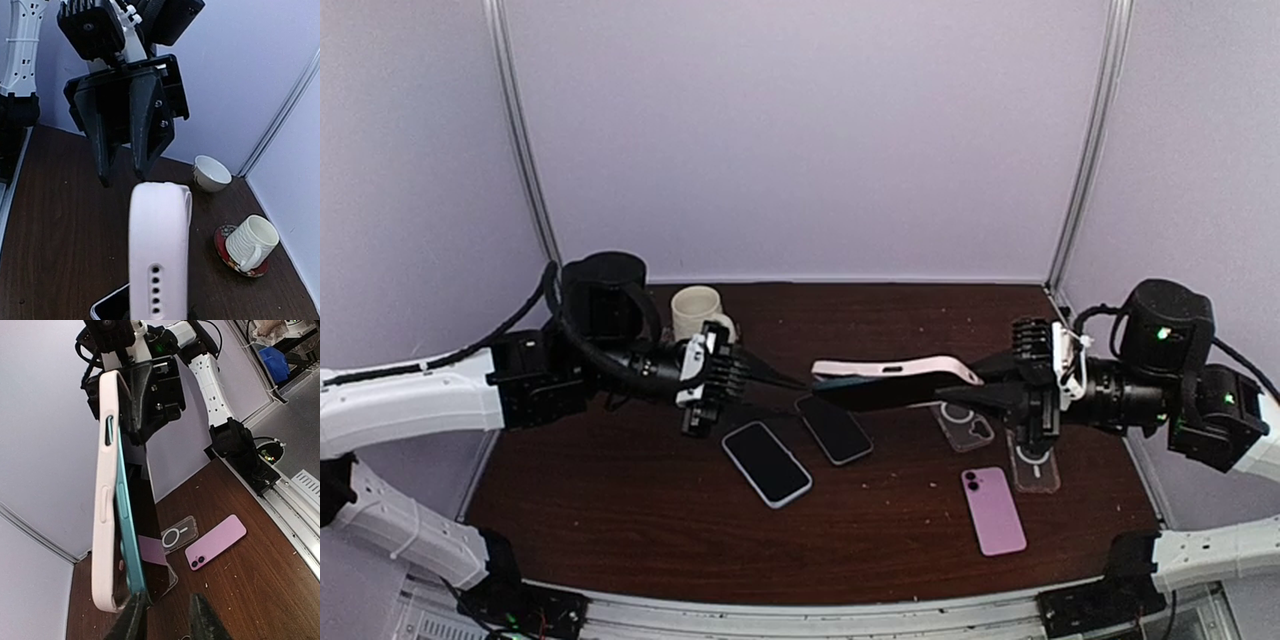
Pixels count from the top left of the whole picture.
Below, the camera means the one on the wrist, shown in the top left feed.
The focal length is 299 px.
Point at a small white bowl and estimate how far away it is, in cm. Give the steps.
Location: (210, 171)
Edge pixels: (194, 159), (224, 188)
Span in the image = √((224 - 194)² + (188 - 159)²) = 42 px
True span ≈ 11.5 cm
Distance = focal length × true span / span in the image = 299 × 11.5 / 42 = 81.9 cm
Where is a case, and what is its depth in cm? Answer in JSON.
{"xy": [159, 247], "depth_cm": 5.5}
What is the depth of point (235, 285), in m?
0.584
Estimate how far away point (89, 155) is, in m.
0.727
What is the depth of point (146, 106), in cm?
20.8
